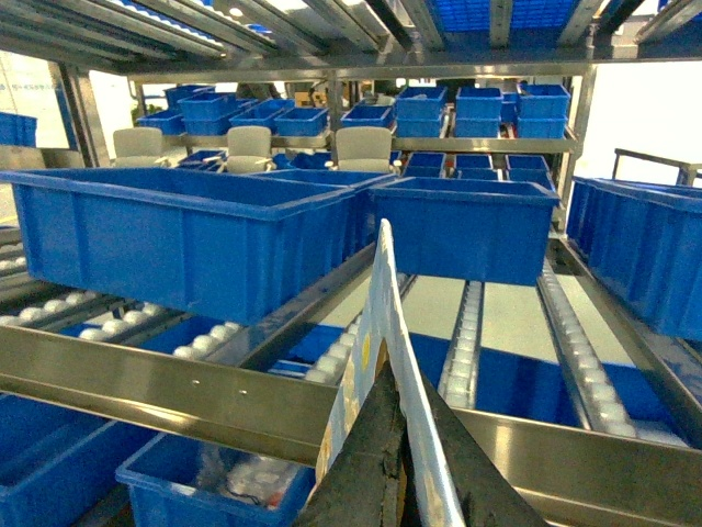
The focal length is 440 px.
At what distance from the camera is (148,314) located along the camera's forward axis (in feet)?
2.116

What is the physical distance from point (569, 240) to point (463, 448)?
1.179 meters

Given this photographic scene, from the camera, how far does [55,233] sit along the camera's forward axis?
26.68 inches

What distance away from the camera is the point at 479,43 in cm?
105.7

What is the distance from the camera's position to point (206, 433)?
1.606 feet

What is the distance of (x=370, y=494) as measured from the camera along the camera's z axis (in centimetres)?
6.2

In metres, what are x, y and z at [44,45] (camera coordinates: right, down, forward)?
(-0.795, -0.573, 1.104)

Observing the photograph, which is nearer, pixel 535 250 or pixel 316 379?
pixel 316 379

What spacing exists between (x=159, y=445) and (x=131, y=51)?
1.066 meters

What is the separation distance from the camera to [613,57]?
1009mm

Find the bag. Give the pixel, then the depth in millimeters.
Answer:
[259,480], 1007 millimeters

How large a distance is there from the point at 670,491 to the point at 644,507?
0.98 inches

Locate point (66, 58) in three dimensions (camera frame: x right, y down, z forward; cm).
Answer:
(-78.4, -57.2, 116.7)

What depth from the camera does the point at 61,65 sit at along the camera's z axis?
1.204 meters

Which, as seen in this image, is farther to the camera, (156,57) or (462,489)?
(156,57)

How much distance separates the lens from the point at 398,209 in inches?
34.39

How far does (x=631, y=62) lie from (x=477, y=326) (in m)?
0.843

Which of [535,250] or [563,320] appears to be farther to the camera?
[535,250]
